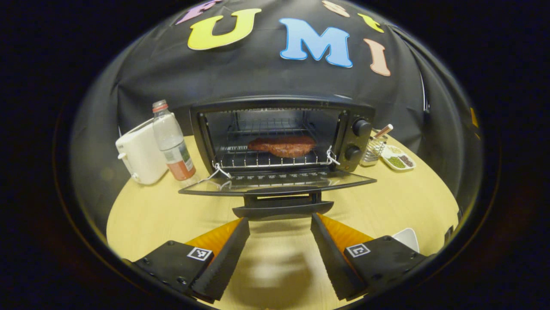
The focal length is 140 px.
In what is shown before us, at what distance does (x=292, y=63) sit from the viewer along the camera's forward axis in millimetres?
446

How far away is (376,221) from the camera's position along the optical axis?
0.621 feet

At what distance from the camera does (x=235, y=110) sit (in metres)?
0.21

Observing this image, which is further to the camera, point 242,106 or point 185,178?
point 185,178

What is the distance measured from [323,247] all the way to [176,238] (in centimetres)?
26.3

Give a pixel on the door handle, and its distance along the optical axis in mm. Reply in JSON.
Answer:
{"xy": [282, 209], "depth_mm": 134}

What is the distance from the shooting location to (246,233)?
0.413 feet

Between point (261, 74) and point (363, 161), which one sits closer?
point (363, 161)

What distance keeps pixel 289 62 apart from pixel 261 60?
0.12m

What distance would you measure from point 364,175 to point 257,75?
0.56 meters

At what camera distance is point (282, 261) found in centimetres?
15.2

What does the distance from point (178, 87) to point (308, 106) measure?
0.59 metres

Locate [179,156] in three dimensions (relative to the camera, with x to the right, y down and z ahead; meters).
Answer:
(-0.218, -0.005, 0.258)

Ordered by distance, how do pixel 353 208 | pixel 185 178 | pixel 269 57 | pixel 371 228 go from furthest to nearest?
1. pixel 269 57
2. pixel 185 178
3. pixel 353 208
4. pixel 371 228

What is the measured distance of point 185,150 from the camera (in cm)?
27.0

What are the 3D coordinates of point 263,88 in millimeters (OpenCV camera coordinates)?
(-49, -326, 504)

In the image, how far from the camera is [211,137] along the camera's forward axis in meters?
0.25

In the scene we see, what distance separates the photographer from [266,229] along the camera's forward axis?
20.6 cm

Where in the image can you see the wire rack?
[266, 160]
